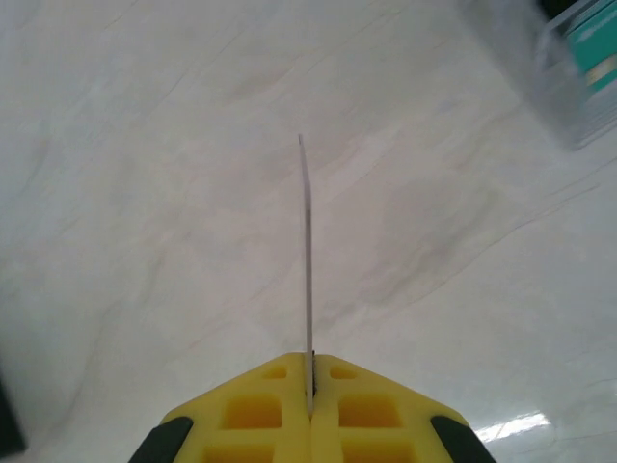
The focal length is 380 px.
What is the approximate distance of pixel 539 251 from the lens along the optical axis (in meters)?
0.20

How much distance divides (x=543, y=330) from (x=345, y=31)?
7.75 inches

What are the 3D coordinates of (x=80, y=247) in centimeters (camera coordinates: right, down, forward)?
(-17.1, 1.1, 28.7)

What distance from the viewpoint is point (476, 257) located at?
206 millimetres

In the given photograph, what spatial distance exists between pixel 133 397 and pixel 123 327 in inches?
2.17

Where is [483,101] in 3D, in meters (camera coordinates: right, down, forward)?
(0.094, -0.069, 0.198)

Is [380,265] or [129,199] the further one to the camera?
[129,199]

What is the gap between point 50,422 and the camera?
314mm

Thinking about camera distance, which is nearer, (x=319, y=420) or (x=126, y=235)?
(x=319, y=420)

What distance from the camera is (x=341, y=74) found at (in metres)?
0.22

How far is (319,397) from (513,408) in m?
0.19

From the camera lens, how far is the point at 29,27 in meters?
0.28

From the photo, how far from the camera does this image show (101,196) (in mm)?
277

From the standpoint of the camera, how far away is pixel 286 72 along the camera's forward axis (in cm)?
22.8

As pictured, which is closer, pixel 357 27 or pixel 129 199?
pixel 357 27

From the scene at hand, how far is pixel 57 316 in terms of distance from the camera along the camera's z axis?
30.1 cm

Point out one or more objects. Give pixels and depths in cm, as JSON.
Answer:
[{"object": "thin credit card", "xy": [307, 261], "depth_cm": 23.5}]

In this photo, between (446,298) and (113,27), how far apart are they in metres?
0.28
